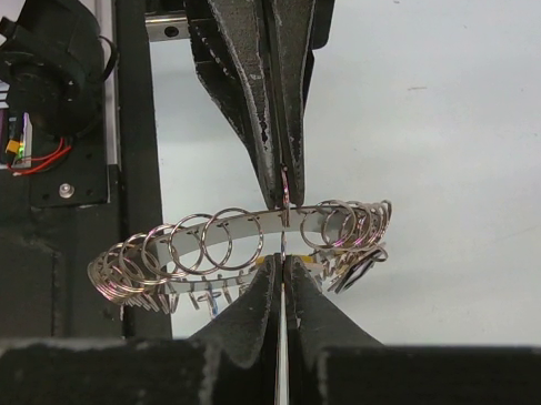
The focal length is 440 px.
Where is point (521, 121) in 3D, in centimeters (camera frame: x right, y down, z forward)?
(31.4, -10.1, 53.0)

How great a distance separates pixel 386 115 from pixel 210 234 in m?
0.402

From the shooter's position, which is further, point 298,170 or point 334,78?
point 334,78

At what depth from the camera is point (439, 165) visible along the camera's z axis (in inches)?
19.44

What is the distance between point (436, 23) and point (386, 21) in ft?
0.232

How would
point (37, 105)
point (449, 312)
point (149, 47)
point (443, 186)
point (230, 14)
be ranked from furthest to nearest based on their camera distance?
point (149, 47), point (443, 186), point (449, 312), point (37, 105), point (230, 14)

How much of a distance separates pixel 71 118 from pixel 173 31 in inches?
10.35

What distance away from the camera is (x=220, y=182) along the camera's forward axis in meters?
0.459

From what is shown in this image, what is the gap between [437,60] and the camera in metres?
0.553

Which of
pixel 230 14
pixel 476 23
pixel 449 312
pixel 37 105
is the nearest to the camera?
pixel 230 14

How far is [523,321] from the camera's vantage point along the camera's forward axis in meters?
0.432

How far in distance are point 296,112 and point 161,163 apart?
0.335 meters

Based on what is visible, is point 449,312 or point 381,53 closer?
point 449,312

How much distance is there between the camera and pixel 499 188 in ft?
1.608

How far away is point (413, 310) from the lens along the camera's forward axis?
42.6 centimetres

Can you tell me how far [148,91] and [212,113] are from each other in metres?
0.077

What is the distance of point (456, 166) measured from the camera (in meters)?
0.495

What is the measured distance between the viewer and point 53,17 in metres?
0.347

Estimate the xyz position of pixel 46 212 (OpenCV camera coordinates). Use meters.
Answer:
(-0.216, 0.010, 0.424)

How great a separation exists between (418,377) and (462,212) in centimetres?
48.6

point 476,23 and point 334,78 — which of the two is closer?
point 334,78

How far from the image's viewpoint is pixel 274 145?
15.2 centimetres

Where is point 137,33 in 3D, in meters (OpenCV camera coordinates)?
(-0.157, -0.200, 0.523)
